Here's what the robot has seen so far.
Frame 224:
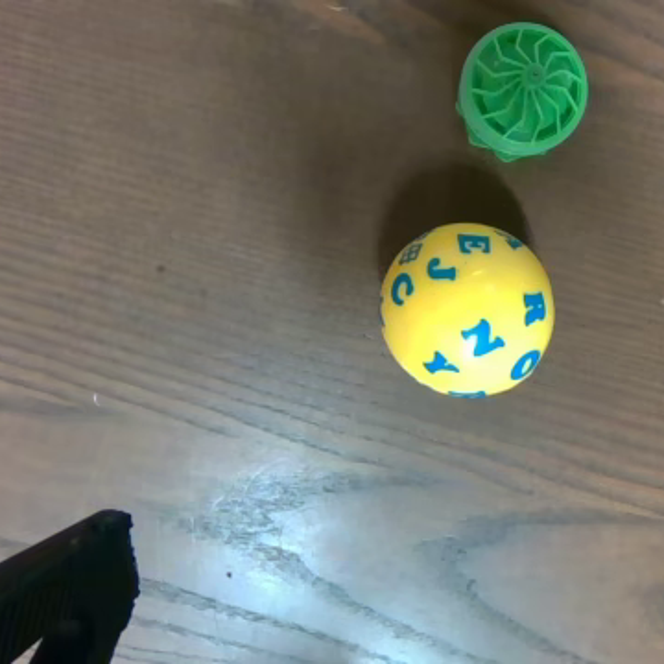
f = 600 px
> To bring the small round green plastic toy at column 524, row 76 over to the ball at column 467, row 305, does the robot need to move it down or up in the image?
down
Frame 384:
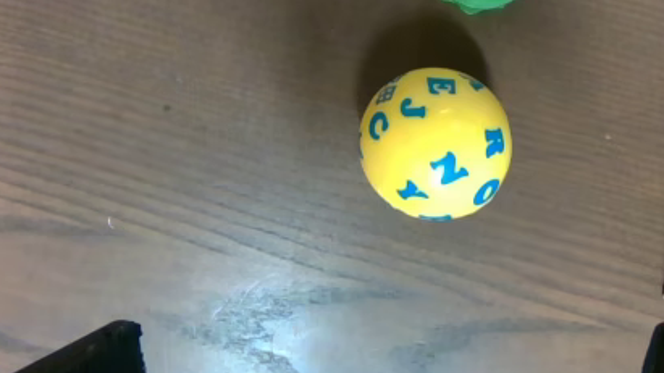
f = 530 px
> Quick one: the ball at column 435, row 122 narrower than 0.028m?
No
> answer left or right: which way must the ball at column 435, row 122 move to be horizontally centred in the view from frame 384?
left
